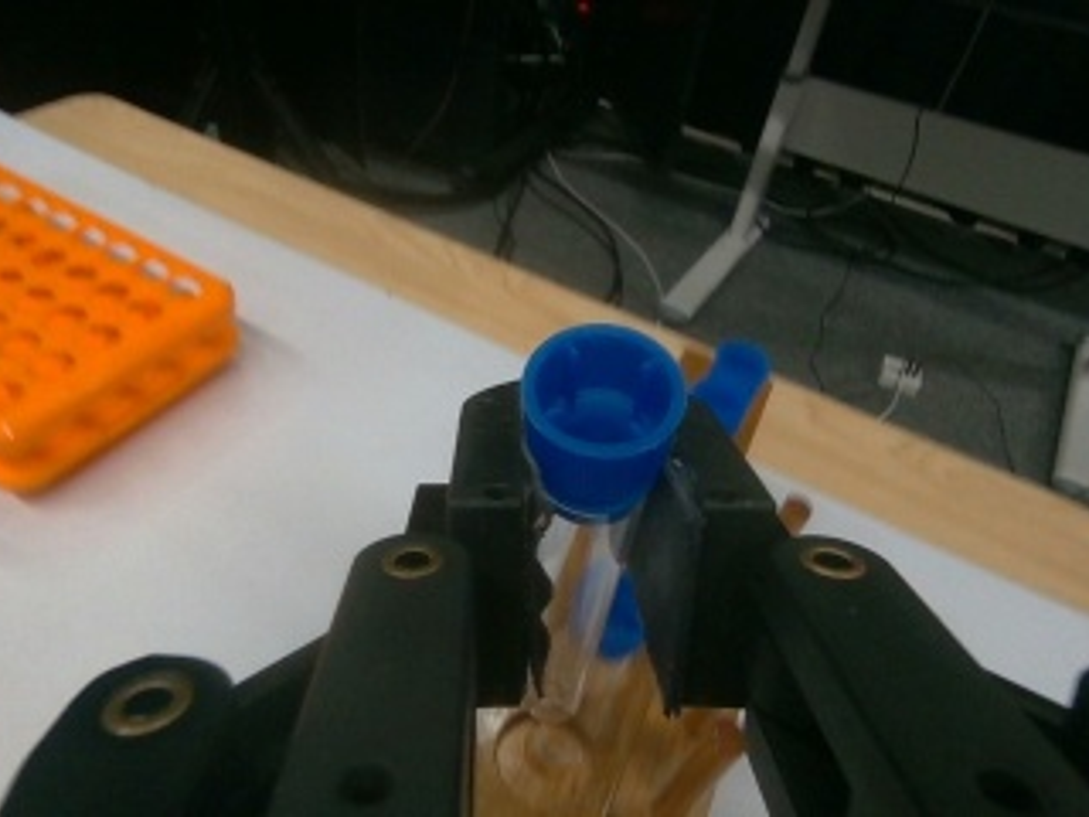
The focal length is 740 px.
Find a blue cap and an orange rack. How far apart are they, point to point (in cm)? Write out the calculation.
Blue cap: pixel (604, 393), depth ≈ 9.2 cm
Orange rack: pixel (18, 321), depth ≈ 31.5 cm
Offset in the image plane ≈ 22.4 cm
Depth offset = 31.5 − 9.2 = 22.3 cm
Distance = √(offset in the image plane² + depth offset²) = √(22.4² + 22.3²) = 31.6 cm
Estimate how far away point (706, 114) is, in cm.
206.3
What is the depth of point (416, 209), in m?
1.716
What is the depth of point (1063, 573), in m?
0.354
